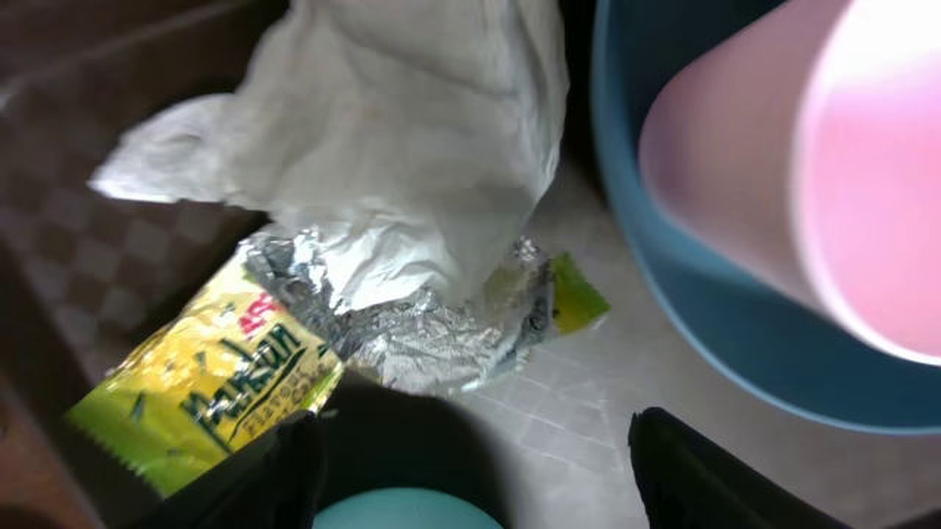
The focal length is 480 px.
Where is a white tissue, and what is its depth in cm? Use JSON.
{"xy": [384, 134], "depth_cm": 13.4}
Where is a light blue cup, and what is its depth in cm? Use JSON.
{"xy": [791, 359], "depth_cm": 14.7}
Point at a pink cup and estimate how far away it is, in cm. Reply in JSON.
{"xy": [791, 132], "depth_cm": 7.6}
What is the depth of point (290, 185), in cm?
13.7
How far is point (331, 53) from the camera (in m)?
0.131
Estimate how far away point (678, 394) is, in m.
0.181
